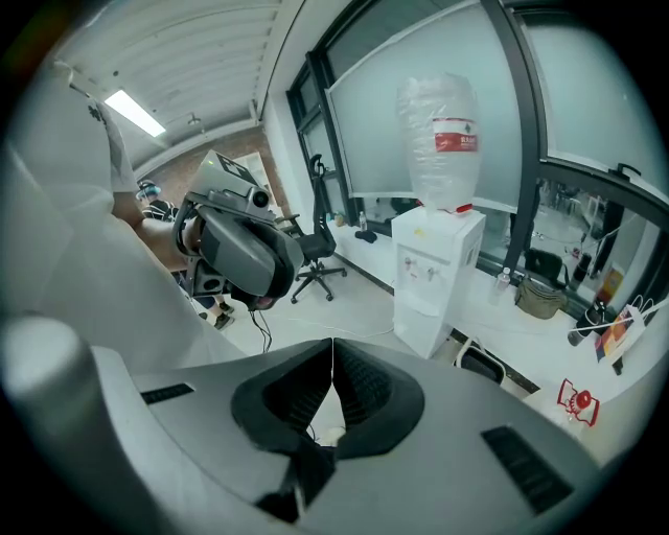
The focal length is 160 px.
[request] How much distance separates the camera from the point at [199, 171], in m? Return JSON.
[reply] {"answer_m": 0.10}
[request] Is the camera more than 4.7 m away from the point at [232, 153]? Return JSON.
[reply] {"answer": false}
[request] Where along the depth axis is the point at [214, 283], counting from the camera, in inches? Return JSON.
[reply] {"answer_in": 6}
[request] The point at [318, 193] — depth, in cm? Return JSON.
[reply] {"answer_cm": 118}
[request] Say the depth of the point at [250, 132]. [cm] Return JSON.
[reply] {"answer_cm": 235}
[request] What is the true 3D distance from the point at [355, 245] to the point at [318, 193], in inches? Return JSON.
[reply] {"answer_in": 25}
